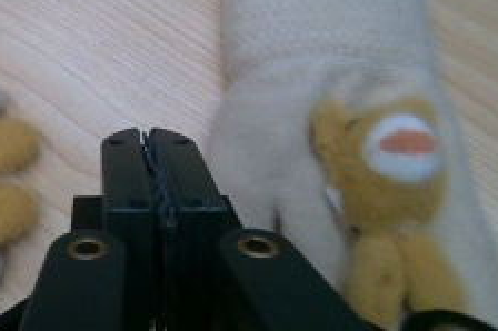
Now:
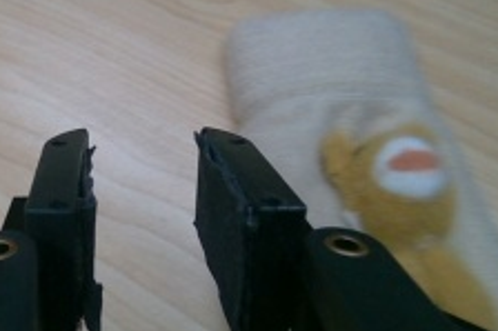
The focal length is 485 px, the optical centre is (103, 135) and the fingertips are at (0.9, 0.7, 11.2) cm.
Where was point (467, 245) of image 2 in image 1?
[450, 231]
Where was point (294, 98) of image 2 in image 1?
[290, 59]
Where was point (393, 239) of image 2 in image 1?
[373, 222]
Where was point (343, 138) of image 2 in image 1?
[337, 108]
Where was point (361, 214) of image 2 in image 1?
[343, 193]
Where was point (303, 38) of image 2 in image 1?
out of view
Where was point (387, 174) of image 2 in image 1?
[377, 153]
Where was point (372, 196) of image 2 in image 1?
[358, 175]
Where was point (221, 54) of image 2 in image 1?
[218, 0]
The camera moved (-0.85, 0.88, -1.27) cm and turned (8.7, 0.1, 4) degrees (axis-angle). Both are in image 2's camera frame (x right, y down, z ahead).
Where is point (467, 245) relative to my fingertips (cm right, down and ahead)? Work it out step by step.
Same point in image 1: (450, 231)
Lens distortion: small
With the camera's turn undone = (450, 231) rotated by (-8.7, -0.1, -4) degrees = (471, 284)
Shift in y = 284 - 245 = 39 px
Pixels from centre = 284 - 135 = 149 px
Depth = (focal length * move down - pixels from centre * move ahead) / shift = (485 * 0.88 - 149 * (-1.27)) / 39 = (426.8 - (-189.23)) / 39 = 616.03 / 39 = 15.8 cm
Right of the camera = (x - centre x) * depth / focal length = (467 - 103) * 15.8 / 485 = 11.9 cm
Down from the camera = (y - centre y) * depth / focal length = (245 - 135) * 15.8 / 485 = 3.6 cm
Offset = (right, down, depth) - fingertips = (11.9, 3.6, 15.8) - (0.9, 0.7, 11.2) = (11.0, 2.9, 4.6) cm
Between the fingers? no
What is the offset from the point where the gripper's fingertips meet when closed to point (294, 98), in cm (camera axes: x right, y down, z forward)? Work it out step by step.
Same point in image 1: (290, 59)
Lens distortion: small
With the camera's turn undone = (290, 59) rotated by (-8.7, -0.1, -4) degrees = (283, 121)
Shift in y = 121 - 98 = 23 px
Pixels from centre = 121 - 135 = -14 px
Depth = (focal length * move down - pixels from centre * move ahead) / shift = (485 * 0.88 - (-14) * (-1.27)) / 23 = (426.8 - 17.78) / 23 = 409.02 / 23 = 17.8 cm
Right of the camera = (x - centre x) * depth / focal length = (294 - 103) * 17.8 / 485 = 7.0 cm
Down from the camera = (y - centre y) * depth / focal length = (98 - 135) * 17.8 / 485 = -1.4 cm
Offset = (right, down, depth) - fingertips = (7.0, -1.4, 17.8) - (0.9, 0.7, 11.2) = (6.1, -2.1, 6.6) cm
Between the fingers? no
